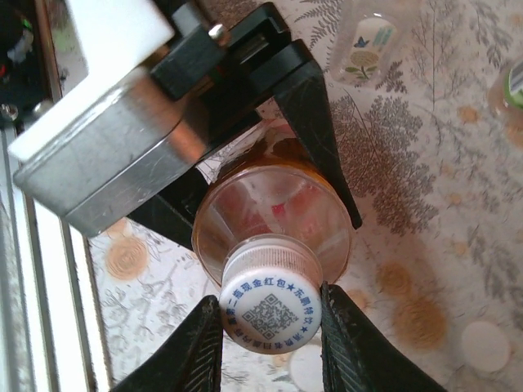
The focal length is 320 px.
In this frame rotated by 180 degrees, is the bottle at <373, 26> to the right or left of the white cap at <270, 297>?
left
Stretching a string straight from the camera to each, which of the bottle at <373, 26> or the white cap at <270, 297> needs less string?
the white cap
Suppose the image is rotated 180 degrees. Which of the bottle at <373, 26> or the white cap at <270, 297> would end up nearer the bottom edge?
the bottle
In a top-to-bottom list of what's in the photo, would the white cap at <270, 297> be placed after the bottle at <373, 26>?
yes
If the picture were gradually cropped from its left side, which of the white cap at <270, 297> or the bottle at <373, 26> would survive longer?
the bottle
